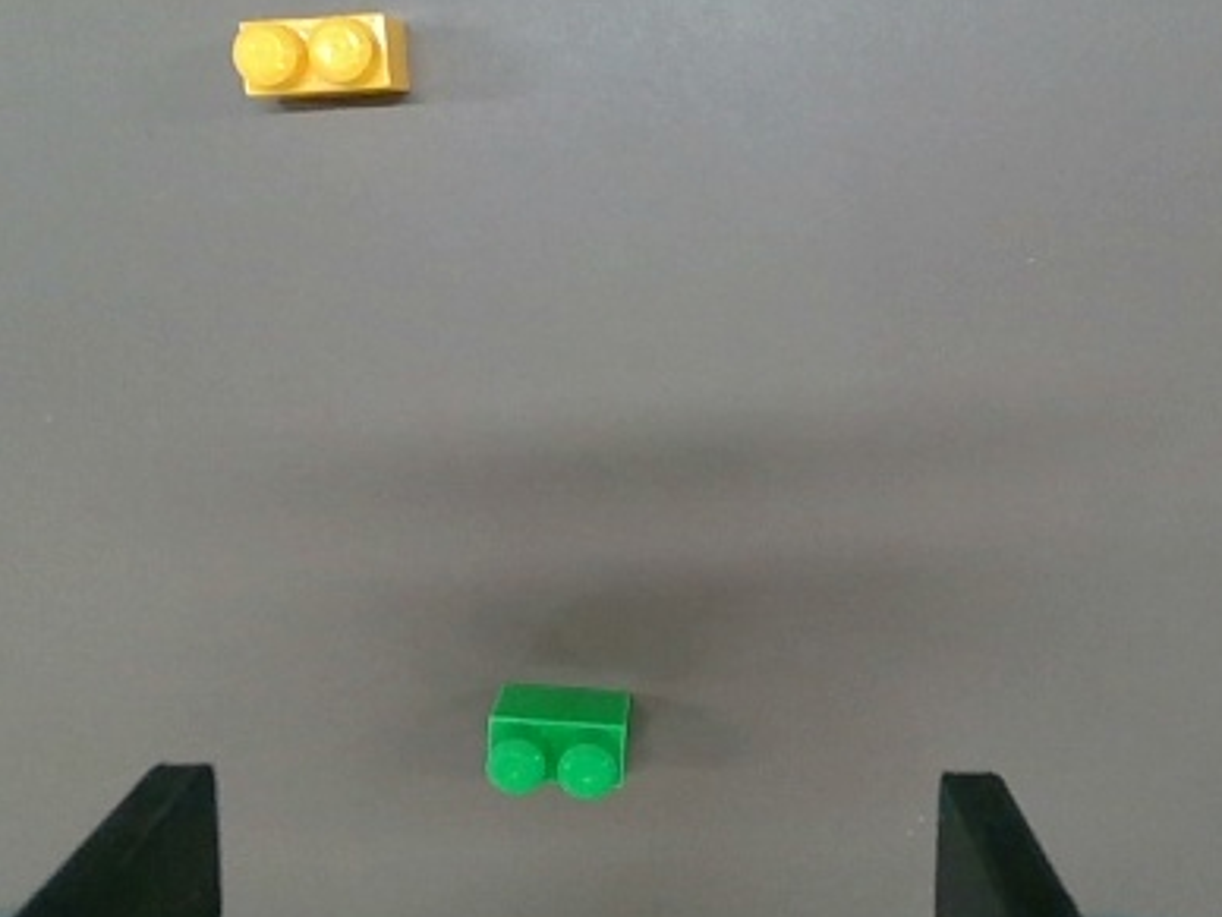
The camera sees the yellow block near column 285, row 55 at a depth of 50.3cm.
The real-world width of the green brick near column 549, row 732 is close to 4.1cm.
The longest side of the green brick near column 549, row 732 is approximately 6.3cm.
